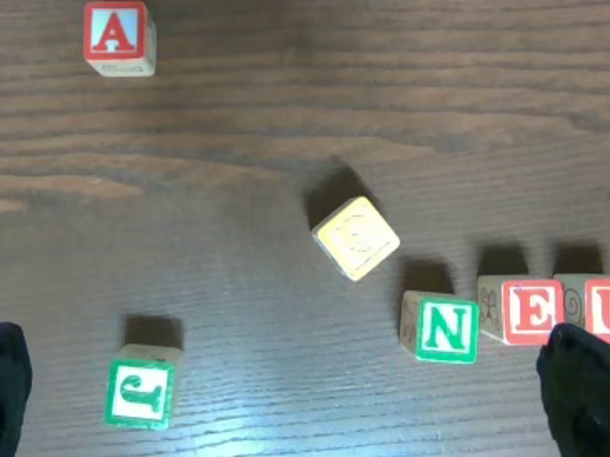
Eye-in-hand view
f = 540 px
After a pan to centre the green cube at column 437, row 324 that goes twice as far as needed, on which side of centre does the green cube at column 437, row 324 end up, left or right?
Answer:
left
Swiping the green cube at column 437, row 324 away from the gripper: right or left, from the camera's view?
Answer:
right
